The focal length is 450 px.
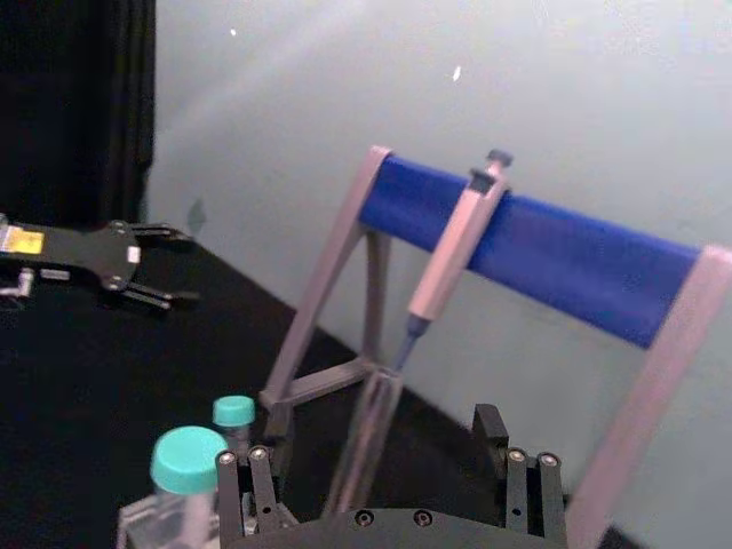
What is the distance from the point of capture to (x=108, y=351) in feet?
1.60

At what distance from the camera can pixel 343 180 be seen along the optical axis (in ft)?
1.98

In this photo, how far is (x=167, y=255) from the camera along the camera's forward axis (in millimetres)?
777

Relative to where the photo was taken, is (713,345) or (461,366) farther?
(461,366)

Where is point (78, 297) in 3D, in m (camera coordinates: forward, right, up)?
(0.580, -0.370, -0.030)

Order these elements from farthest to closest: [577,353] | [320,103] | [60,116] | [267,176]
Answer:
[60,116], [267,176], [320,103], [577,353]

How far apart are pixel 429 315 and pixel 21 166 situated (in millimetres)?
883

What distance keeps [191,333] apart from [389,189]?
320mm

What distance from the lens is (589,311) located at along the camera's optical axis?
0.977 feet

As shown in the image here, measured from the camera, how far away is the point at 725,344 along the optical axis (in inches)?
13.82

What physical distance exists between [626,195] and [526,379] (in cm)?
20.1

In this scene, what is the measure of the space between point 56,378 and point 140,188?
642 millimetres

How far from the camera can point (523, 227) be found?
33.3 cm

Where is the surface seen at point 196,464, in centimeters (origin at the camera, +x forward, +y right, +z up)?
(20.9, -7.8, -8.9)

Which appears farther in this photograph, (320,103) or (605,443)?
(320,103)

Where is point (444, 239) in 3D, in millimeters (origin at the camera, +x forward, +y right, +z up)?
(336, 60, 26)

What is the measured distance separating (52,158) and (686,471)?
108.0 centimetres

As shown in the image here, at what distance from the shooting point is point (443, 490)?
0.41 m

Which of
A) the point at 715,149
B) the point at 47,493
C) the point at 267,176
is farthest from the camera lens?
the point at 267,176

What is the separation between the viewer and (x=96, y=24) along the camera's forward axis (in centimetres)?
84.0

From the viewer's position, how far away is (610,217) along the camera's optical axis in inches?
15.59

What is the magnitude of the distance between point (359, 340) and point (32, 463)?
0.37 meters

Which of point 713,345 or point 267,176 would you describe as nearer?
point 713,345
